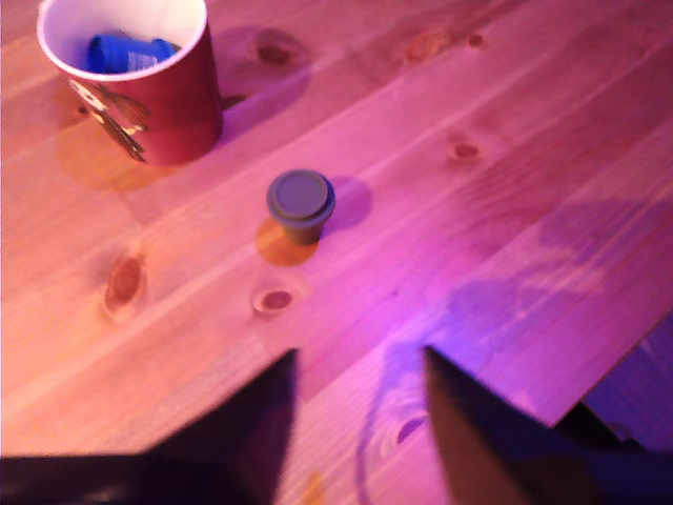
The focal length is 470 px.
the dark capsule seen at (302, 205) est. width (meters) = 0.034
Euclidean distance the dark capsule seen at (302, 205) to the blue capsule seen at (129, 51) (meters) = 0.133
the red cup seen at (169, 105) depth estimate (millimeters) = 248
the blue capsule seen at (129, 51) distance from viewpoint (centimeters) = 26.4
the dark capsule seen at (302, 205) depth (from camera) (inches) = 9.6
